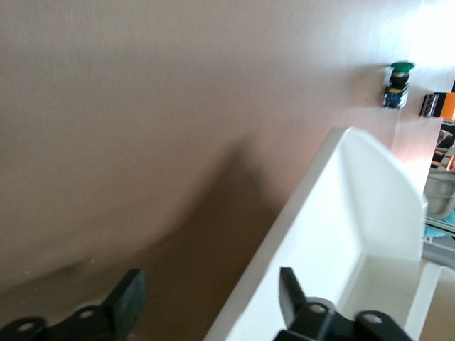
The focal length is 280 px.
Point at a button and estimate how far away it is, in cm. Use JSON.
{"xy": [398, 84], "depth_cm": 45.0}
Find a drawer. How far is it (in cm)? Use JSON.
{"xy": [341, 213], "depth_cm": 26.5}
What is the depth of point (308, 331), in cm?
9.3
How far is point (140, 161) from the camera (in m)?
0.172
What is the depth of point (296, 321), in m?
0.101
